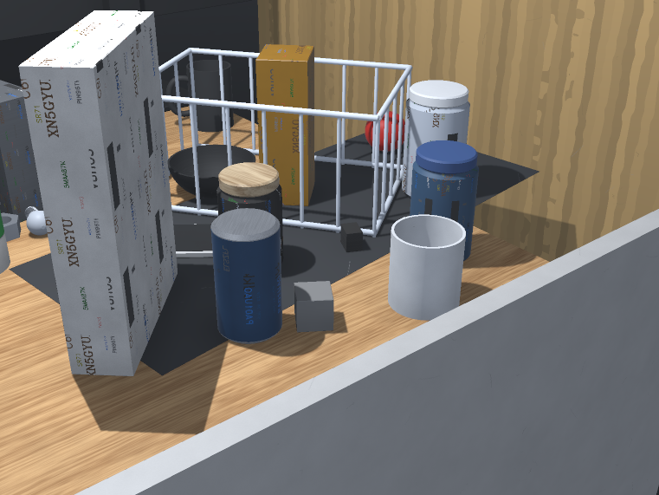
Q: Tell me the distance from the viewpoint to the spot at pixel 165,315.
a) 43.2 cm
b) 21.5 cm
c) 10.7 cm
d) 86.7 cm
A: d)
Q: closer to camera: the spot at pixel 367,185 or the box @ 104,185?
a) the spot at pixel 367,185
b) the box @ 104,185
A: b)
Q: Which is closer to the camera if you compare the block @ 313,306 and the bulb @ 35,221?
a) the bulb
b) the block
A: b)
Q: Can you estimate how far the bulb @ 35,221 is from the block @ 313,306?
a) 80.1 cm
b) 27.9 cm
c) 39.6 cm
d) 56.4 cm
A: c)
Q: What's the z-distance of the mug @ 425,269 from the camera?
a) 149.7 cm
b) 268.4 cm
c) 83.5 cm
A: c)
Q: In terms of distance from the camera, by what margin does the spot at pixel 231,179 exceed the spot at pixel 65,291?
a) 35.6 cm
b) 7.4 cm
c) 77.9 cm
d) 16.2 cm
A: d)
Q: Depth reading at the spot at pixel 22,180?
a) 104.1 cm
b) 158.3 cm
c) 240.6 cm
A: a)
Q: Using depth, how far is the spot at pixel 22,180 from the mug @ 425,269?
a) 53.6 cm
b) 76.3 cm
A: a)
